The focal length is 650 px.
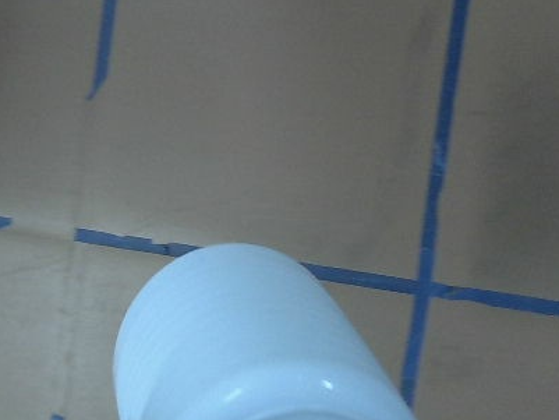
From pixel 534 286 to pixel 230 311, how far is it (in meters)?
0.342

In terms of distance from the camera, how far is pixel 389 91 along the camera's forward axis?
0.447m

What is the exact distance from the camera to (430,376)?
17.45 inches

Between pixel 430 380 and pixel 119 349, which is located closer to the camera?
pixel 119 349

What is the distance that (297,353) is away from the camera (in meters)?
0.125

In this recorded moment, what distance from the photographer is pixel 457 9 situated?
443 millimetres

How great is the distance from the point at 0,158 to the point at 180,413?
41.0cm

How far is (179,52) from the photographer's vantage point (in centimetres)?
46.2

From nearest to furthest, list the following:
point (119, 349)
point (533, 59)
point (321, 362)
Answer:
point (321, 362) < point (119, 349) < point (533, 59)

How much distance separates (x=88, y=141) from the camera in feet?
1.537

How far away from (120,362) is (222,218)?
29.3 cm

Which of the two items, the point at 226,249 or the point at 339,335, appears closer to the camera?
the point at 339,335

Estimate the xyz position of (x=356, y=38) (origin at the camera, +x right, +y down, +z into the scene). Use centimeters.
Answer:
(5.1, -11.6, 44.9)

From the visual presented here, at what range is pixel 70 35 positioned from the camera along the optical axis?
470 mm

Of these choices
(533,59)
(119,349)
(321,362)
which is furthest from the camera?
(533,59)

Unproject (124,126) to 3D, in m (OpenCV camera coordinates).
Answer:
(-0.112, -0.061, 0.466)

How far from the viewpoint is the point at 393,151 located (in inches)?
17.58

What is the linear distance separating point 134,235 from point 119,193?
0.033m

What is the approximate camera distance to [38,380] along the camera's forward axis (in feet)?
1.547

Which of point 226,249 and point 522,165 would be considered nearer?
point 226,249

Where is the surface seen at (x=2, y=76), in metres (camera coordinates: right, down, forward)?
(-0.208, -0.101, 0.476)

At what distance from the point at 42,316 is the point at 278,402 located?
0.399 m

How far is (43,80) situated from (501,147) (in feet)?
1.067
